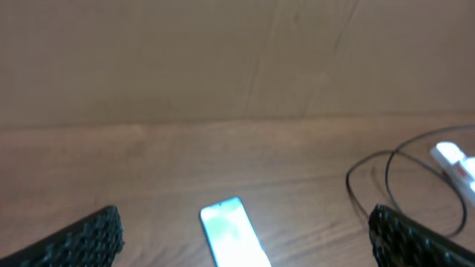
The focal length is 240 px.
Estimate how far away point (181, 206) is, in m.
0.41
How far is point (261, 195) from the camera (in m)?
0.44
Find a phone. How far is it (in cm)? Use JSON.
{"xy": [234, 244], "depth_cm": 37.7}
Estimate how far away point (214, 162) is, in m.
0.47
